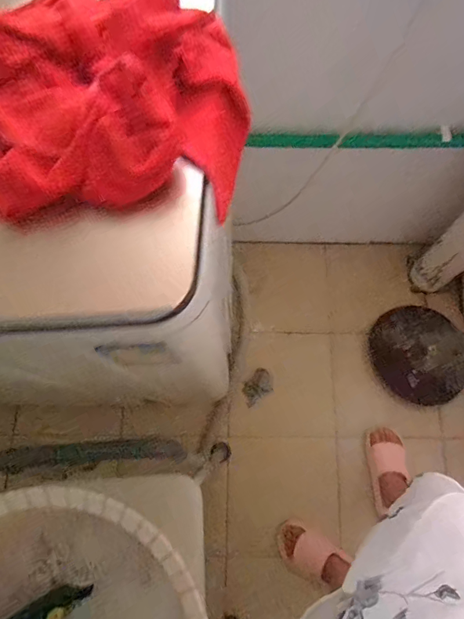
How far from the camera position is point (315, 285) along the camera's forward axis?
49.30 inches

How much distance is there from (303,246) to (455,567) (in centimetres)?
95.5

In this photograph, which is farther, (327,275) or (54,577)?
(327,275)

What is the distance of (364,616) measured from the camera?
0.446m

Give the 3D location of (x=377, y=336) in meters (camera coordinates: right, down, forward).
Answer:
(0.431, 0.082, 1.159)

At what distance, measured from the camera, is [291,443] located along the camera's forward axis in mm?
1092

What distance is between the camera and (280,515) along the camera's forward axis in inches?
40.69

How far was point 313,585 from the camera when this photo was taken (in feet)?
3.163

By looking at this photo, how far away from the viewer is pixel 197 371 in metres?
1.063

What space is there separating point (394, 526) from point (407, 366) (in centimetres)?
63.9

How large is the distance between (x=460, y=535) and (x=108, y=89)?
652 millimetres

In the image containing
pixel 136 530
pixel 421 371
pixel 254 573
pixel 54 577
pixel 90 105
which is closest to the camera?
pixel 90 105

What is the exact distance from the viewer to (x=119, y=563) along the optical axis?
0.660 meters

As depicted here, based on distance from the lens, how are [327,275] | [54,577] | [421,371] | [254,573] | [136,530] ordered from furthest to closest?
1. [327,275]
2. [421,371]
3. [254,573]
4. [54,577]
5. [136,530]

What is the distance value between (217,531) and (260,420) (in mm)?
306

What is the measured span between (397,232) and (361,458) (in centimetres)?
66.3

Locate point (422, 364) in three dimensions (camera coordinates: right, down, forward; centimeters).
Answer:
(55.8, 16.1, 113.8)

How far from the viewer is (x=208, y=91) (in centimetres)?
29.9

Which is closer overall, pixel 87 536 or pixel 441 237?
pixel 87 536

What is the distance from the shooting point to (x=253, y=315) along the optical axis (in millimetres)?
1182

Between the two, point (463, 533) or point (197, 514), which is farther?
point (197, 514)

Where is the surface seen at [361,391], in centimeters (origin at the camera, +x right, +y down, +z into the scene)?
(37.4, 23.7, 112.1)

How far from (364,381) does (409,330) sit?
208 mm
